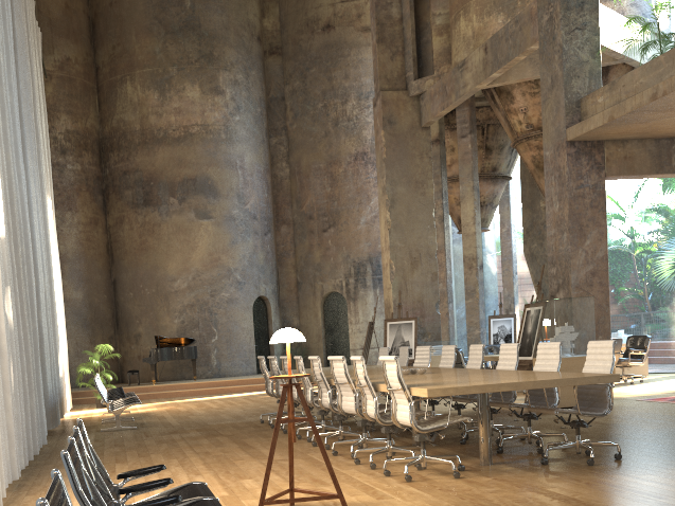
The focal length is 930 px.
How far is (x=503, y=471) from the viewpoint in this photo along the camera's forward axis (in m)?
7.64

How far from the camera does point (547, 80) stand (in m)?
15.0

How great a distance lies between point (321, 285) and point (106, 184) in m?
6.95

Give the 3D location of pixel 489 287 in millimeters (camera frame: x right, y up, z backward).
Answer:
(7070, -1666, -44600)

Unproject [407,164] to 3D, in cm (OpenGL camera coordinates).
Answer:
(151, 188, -2124)

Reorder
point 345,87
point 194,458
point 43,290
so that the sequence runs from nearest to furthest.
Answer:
point 194,458 < point 43,290 < point 345,87

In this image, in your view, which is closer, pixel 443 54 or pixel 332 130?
pixel 443 54

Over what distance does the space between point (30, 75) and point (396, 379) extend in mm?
11788

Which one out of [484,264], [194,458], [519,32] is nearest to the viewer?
[194,458]

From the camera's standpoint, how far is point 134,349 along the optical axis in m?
26.6

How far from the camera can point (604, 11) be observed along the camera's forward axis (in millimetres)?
16620

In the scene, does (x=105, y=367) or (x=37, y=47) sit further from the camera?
(x=105, y=367)

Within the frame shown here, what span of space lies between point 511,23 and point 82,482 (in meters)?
14.6

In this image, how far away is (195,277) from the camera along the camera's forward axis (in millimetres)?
26300

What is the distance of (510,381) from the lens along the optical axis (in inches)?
291

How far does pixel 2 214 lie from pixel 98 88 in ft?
64.0

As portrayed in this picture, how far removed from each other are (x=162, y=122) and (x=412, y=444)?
18573 mm

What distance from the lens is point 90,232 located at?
26646 millimetres

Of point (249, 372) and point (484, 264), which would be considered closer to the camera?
point (249, 372)

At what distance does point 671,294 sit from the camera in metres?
39.8

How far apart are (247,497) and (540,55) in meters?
10.2

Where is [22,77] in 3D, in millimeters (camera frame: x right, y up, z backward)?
(-4908, 2702, -14937)

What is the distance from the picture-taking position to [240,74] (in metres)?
27.7
